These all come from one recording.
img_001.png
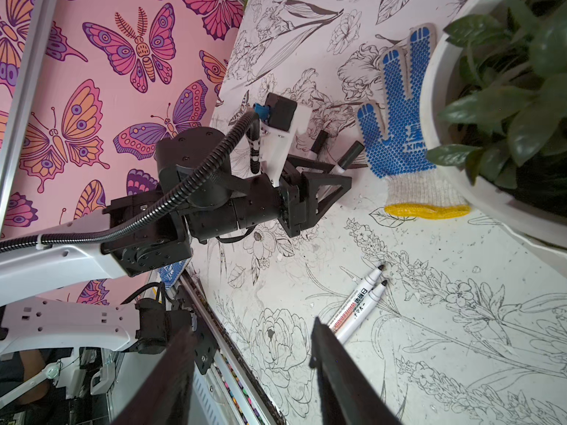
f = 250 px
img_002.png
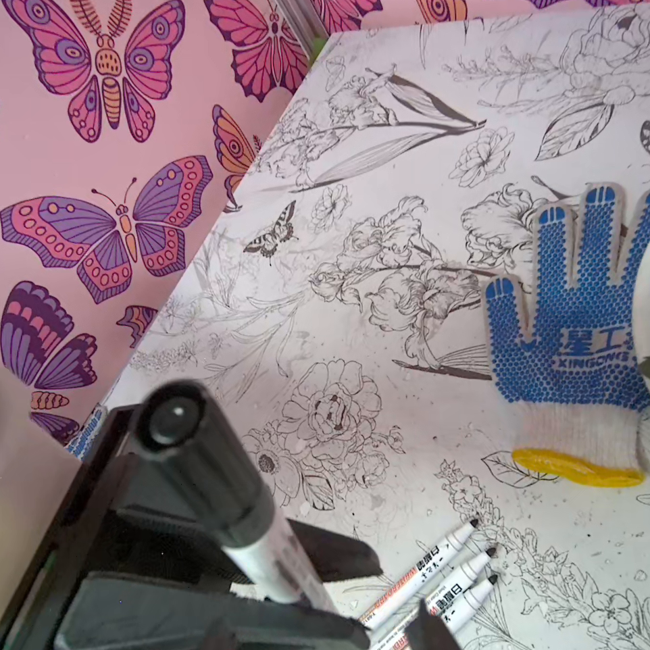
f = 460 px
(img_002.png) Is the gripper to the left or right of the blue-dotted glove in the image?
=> left
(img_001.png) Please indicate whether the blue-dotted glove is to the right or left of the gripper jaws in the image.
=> right
